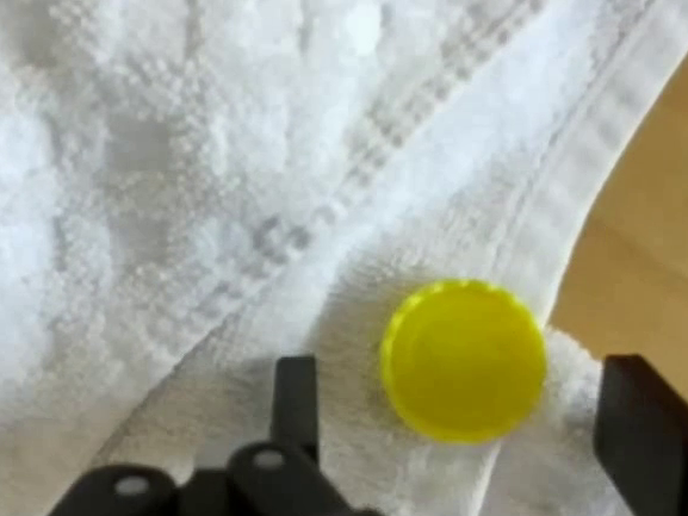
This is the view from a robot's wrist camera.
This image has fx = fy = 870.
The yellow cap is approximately 3.1 centimetres in width.
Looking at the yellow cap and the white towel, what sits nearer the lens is the white towel.
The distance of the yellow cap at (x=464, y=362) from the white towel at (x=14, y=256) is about 8.1 centimetres.
